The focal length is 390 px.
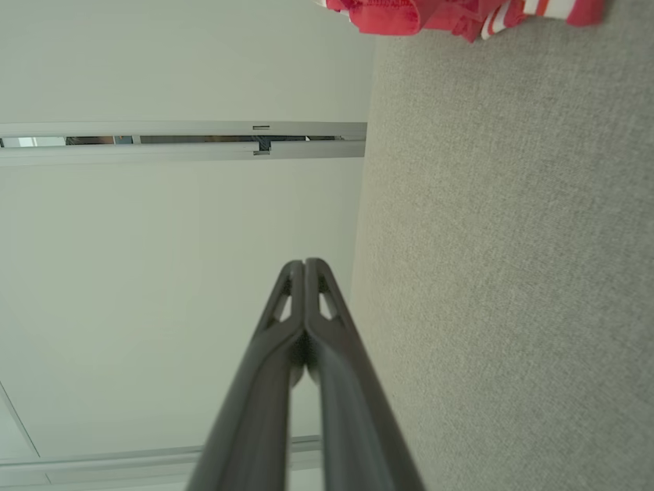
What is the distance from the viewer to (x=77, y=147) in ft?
2.330

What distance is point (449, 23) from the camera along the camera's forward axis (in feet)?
0.719

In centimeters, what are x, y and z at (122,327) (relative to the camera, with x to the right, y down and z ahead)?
(-51.5, 20.7, 94.1)

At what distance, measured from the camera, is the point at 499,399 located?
224 millimetres

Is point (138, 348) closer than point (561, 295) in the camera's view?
No

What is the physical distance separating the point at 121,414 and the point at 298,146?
929 mm

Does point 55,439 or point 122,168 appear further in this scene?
point 55,439

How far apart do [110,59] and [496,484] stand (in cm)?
80.8

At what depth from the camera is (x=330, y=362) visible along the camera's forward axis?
7.4 cm

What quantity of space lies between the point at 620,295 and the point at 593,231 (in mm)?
26

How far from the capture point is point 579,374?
0.576ft

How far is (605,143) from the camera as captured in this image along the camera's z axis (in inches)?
6.14

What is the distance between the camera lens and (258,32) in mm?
701

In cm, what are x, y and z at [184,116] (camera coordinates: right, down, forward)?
(-28.3, -25.6, 74.7)

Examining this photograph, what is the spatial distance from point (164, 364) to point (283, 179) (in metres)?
0.611

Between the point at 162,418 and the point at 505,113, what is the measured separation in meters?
1.238

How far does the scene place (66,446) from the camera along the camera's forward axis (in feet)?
3.656

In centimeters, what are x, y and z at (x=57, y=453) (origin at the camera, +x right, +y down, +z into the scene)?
(-83.3, 64.9, 112.5)

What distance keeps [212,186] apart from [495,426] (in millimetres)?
716

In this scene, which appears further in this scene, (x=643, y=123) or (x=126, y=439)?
(x=126, y=439)

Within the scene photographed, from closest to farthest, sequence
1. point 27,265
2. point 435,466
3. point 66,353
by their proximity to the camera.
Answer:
point 435,466 → point 27,265 → point 66,353

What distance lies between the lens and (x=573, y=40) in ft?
0.536

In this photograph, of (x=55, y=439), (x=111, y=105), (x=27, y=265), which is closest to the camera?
(x=111, y=105)
